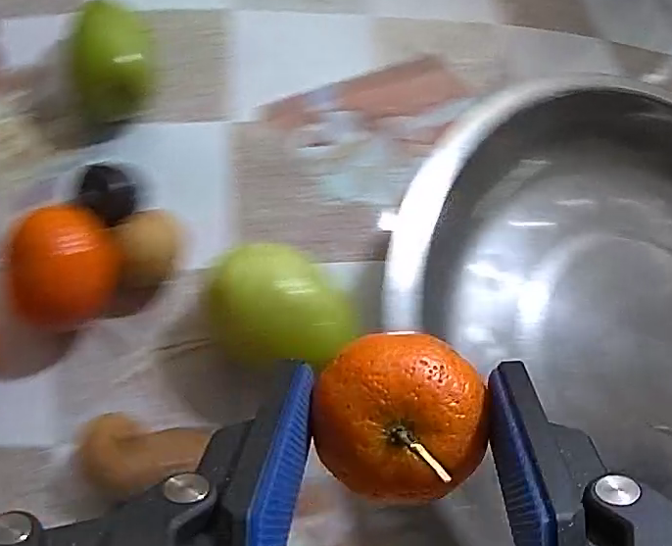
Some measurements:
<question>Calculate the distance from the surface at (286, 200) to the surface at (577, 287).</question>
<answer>12.4 cm</answer>
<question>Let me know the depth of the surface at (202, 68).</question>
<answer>24.0 cm</answer>
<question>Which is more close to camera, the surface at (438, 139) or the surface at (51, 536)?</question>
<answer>the surface at (51, 536)</answer>
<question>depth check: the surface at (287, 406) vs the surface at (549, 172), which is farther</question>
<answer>the surface at (549, 172)</answer>
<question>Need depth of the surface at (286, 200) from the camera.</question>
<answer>22.7 cm</answer>
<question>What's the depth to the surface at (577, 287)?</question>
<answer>23.5 cm</answer>
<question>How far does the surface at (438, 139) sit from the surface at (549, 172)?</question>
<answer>5.1 cm</answer>
